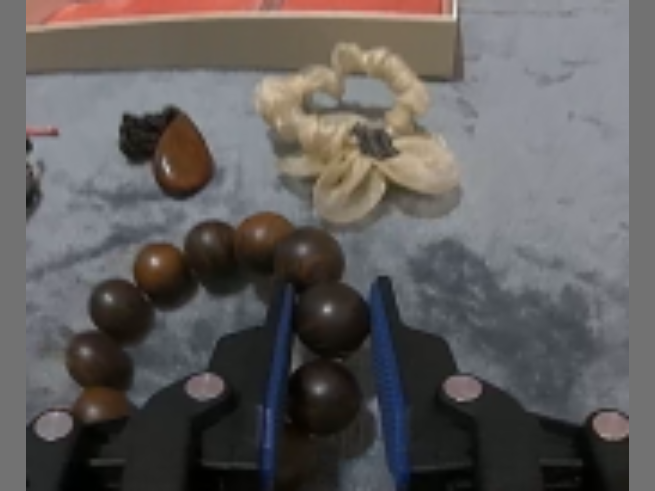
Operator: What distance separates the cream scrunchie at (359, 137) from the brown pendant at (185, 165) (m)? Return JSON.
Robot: {"value_m": 0.071}
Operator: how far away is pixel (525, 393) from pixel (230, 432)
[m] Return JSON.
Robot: {"value_m": 0.097}
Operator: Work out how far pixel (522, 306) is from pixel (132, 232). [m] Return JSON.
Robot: {"value_m": 0.144}
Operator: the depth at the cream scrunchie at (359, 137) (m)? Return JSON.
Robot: {"value_m": 0.179}
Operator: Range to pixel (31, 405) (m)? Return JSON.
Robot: {"value_m": 0.135}
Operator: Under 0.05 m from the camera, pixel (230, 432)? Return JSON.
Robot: {"value": false}
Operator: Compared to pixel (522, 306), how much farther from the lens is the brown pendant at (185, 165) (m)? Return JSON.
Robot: {"value_m": 0.039}
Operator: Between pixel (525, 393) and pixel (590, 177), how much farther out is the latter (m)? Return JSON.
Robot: {"value_m": 0.051}
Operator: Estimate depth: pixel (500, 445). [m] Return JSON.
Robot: {"value_m": 0.066}
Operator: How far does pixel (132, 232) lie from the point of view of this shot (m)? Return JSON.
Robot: {"value_m": 0.181}
